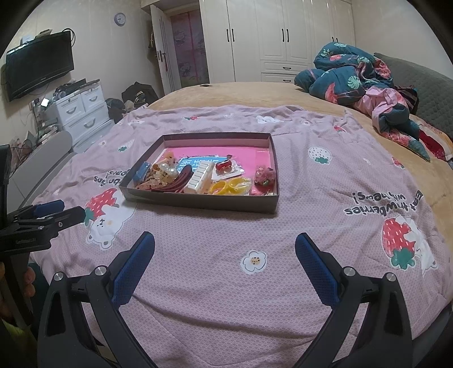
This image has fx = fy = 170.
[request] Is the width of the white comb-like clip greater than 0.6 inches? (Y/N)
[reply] Y.
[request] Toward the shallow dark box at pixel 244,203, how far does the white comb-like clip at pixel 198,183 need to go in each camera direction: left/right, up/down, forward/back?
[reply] 3.0 inches right, 1.3 inches down and 1.0 inches back.
